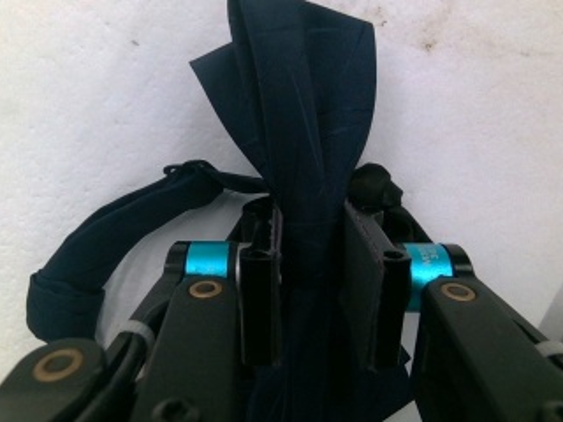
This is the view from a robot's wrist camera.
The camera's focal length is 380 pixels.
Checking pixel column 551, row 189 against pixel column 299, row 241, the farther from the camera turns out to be pixel column 551, row 189.
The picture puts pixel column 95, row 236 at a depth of nine centimetres.
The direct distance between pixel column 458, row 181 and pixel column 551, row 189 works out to three centimetres.
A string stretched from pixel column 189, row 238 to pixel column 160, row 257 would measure one centimetre.
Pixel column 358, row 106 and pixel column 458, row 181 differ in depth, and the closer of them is pixel column 358, row 106.
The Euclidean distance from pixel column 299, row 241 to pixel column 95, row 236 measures five centimetres.
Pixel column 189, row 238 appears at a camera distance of twelve centimetres.
